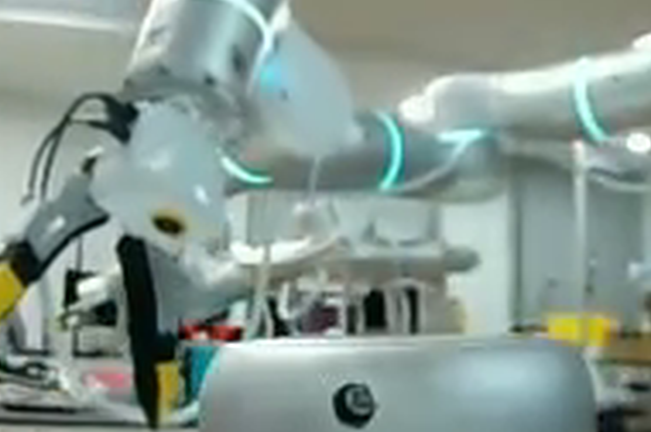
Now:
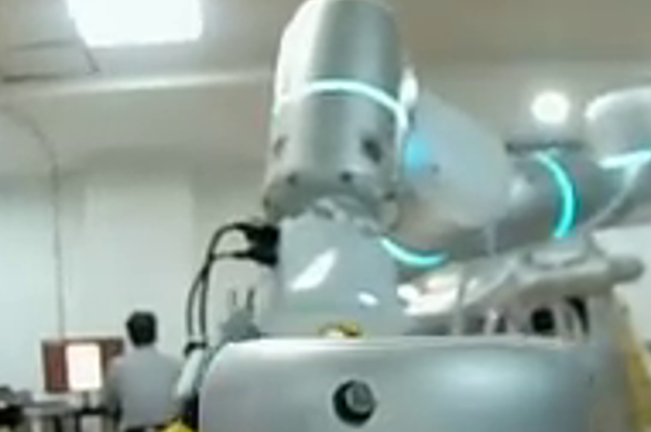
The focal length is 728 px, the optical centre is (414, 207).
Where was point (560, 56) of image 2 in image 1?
[425, 55]
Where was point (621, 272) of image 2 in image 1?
[456, 262]
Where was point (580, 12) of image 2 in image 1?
[462, 17]
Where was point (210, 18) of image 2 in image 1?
out of view
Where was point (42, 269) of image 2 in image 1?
out of view
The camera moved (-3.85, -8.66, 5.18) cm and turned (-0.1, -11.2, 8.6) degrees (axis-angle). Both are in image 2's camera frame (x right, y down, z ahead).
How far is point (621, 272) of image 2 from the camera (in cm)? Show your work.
Match in image 1: (456, 262)
Lens distortion: too large to triangulate
Estimated depth ≈ 215.9 cm
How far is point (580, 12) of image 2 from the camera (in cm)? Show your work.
Match in image 1: (462, 17)
Lens distortion: too large to triangulate
Estimated depth ≈ 374.4 cm
